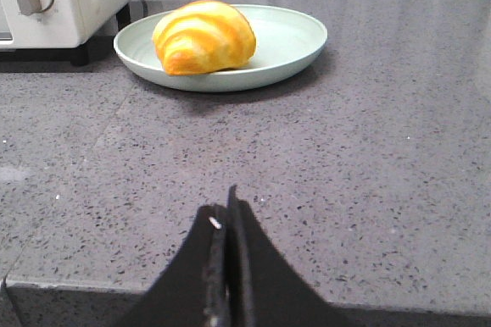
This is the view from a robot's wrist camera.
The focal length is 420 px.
To fit around the bread, the fingers should spread 3.0 inches.
In terms of distance to the camera, between the pale green plate and the bread the larger belongs to the pale green plate.
